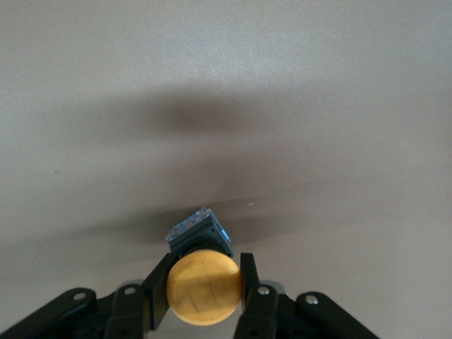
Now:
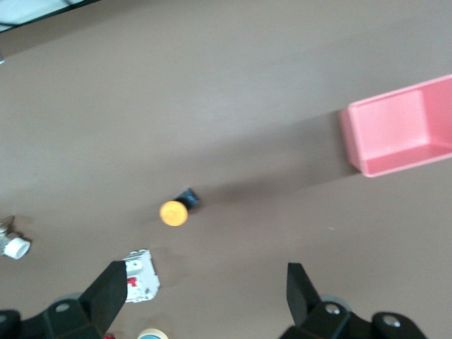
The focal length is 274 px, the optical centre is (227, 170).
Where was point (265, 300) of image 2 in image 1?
out of view
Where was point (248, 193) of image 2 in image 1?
[346, 224]
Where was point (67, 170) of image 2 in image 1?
out of view
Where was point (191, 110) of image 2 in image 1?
[254, 11]
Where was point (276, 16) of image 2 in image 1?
out of view
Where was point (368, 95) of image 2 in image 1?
out of view
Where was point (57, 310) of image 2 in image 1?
on the gripper
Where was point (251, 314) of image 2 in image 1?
out of view
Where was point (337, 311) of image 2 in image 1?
on the gripper
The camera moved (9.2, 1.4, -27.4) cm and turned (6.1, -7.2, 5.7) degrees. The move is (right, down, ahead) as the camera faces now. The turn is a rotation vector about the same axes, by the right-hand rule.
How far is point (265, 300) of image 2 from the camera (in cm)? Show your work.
Match in image 1: out of view, so can't triangulate
Depth by eye ~ 50.5 cm
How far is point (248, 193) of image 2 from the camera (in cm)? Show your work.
Match in image 1: (346, 224)
Lens distortion: small
Without the rotation = (346, 224) rotated by (-6.1, 7.2, -5.7) degrees = (400, 245)
Parallax in x = 400 - 248 = 152 px
Pixels from centre = 400 - 227 = 173 px
Depth = (focal length * move right - pixels from centre * move ahead) / parallax = (274 * 9.2 - 173 * (-27.4)) / 152 = (2520.8 - (-4740.2)) / 152 = 7261 / 152 = 47.8 cm
